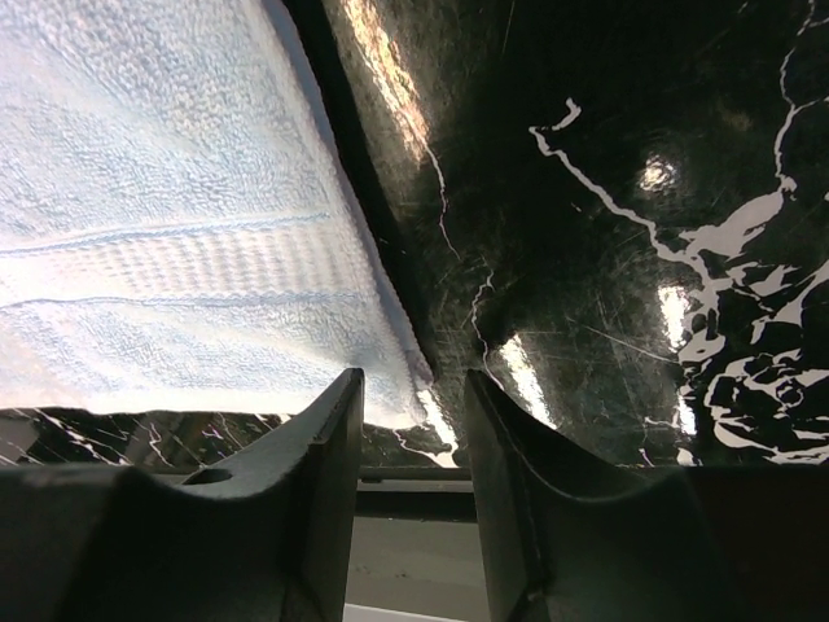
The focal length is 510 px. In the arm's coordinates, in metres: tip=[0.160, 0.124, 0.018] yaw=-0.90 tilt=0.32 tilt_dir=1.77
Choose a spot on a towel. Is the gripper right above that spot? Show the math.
Towel: pixel (191, 266)
Where the gripper would land: (420, 365)
Gap right in the picture ≈ -0.070 m
Gap up in the picture ≈ 0.026 m
Picture right, in the arm's axes = (cos(yaw), sin(yaw)) = (cos(-0.90), sin(-0.90)) = (0.622, -0.783)
Picture up, in the arm's axes = (-sin(yaw), cos(yaw)) = (0.783, 0.622)
Move = gap right × picture right + gap up × picture up = -0.070 × (0.622, -0.783) + 0.026 × (0.783, 0.622) = (-0.023, 0.071) m
New position = tip + move = (0.160, 0.124) + (-0.023, 0.071) = (0.137, 0.195) m
Distance to move = √((-0.023)² + 0.071²) = 0.075 m
Lined up (within 0.02 m)? 0.075 ≥ 0.02, so no
